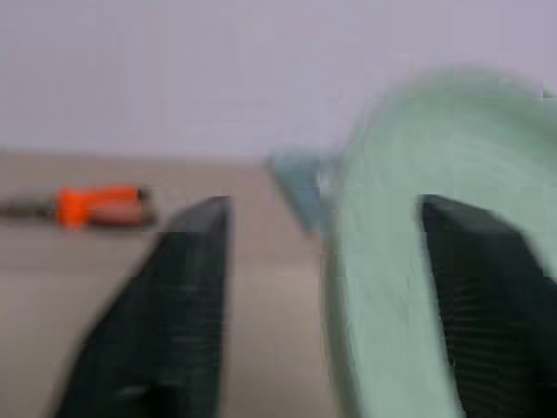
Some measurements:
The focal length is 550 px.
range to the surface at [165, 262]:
8 cm.
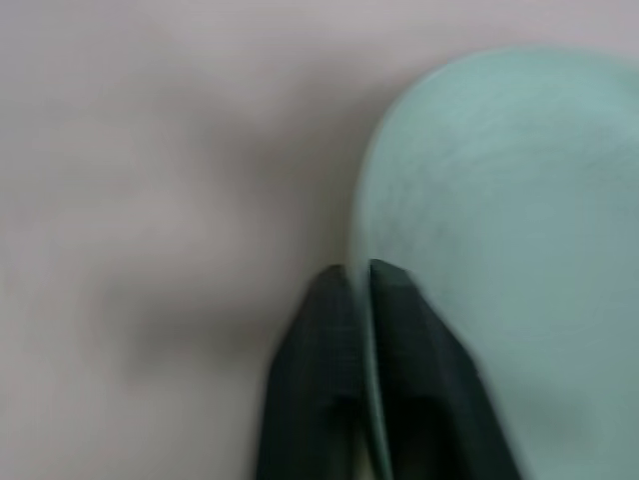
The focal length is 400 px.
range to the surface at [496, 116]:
14 cm.
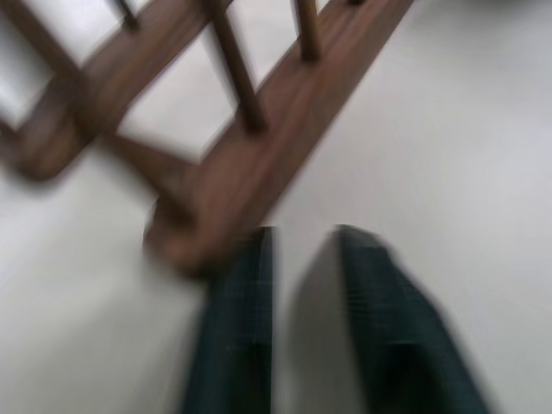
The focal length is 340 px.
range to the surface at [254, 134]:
11 cm.
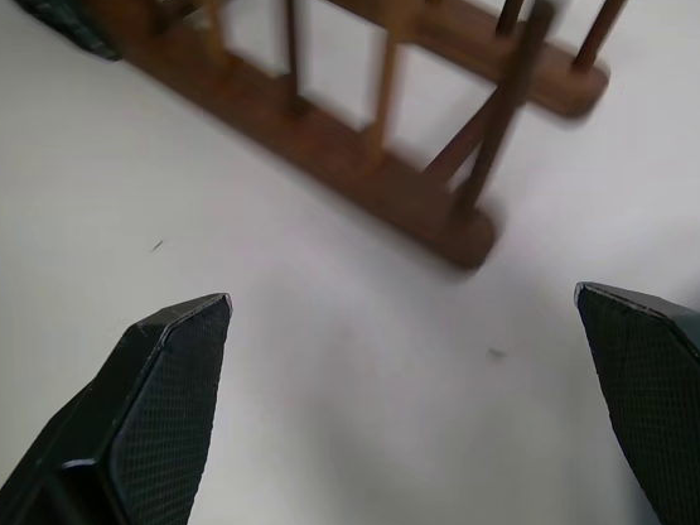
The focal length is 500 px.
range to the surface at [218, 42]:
22 cm.
